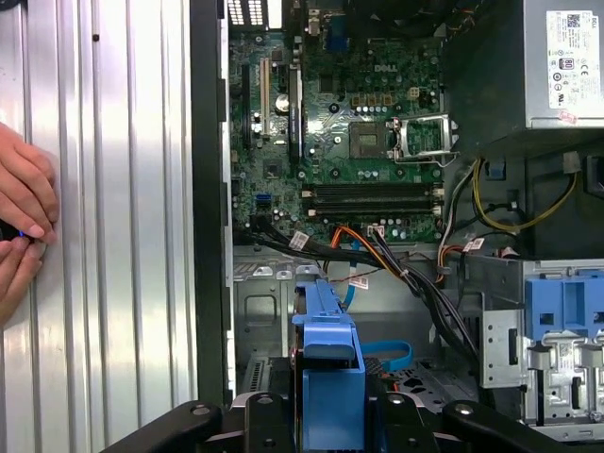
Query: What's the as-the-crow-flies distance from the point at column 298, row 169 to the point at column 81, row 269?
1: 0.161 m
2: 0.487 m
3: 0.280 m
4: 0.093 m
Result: 3
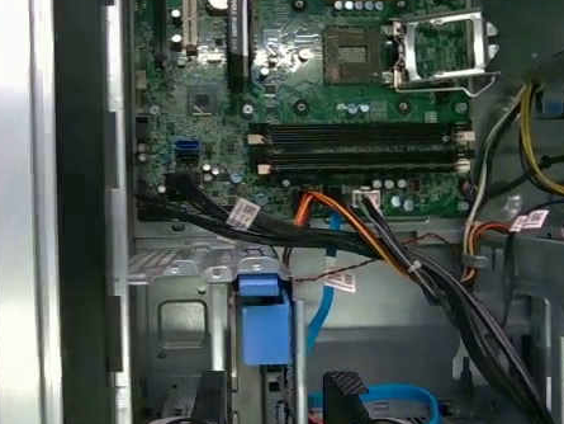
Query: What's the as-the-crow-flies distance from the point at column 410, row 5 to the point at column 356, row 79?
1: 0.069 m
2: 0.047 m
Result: 1
